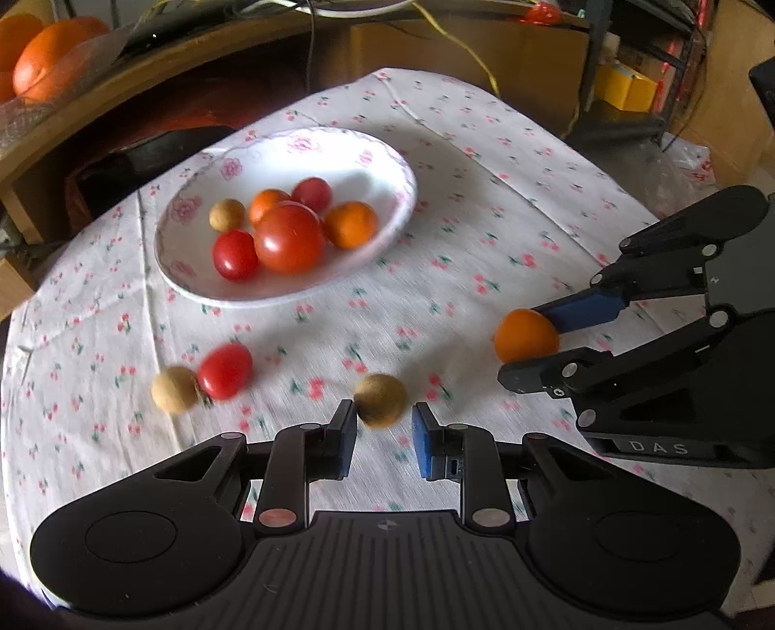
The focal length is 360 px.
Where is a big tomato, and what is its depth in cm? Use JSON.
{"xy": [290, 238], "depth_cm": 18.9}
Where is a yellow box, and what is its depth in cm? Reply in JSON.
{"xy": [625, 87], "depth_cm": 66.4}
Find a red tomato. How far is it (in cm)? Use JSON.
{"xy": [224, 370], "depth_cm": 16.9}
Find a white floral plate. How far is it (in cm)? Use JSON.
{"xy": [387, 160], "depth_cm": 24.4}
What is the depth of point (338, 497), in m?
0.157
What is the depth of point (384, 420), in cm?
15.2
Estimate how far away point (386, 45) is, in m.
0.320
